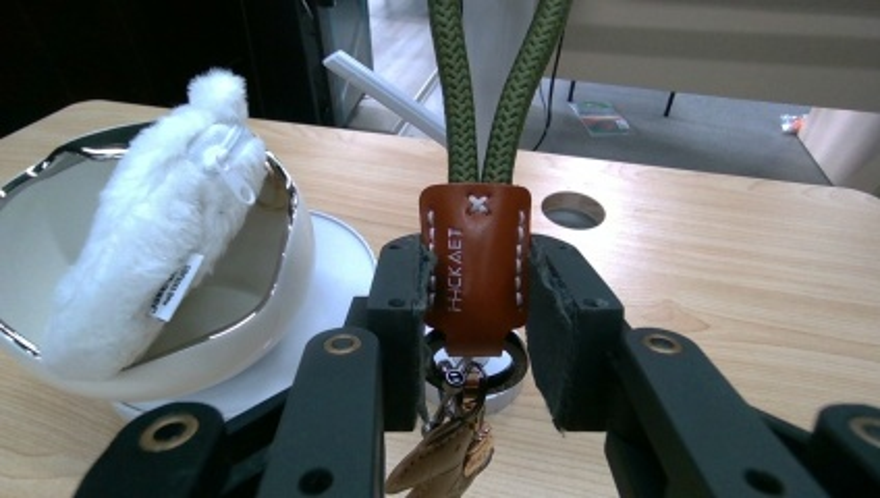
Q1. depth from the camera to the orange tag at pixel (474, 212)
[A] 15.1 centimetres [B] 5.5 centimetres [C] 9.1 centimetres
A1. [C] 9.1 centimetres

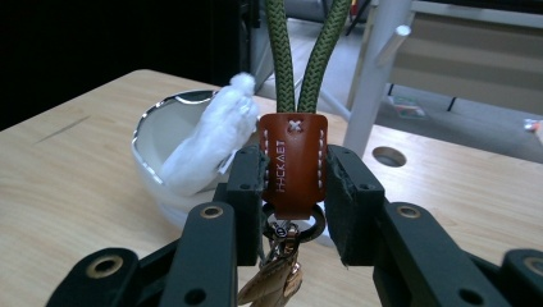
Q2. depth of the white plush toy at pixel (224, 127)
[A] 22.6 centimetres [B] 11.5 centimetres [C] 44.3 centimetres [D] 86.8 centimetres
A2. [A] 22.6 centimetres

